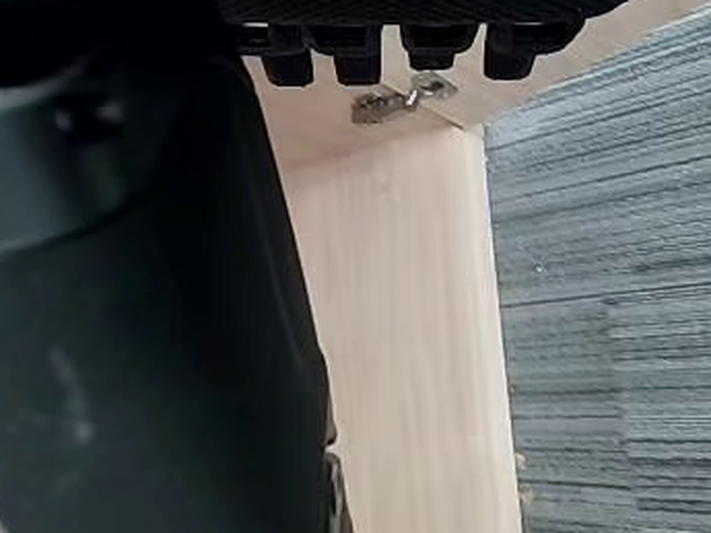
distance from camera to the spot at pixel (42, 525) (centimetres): 7.2
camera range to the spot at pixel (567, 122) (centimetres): 63.4
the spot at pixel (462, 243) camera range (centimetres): 64.1
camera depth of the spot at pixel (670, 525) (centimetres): 55.7
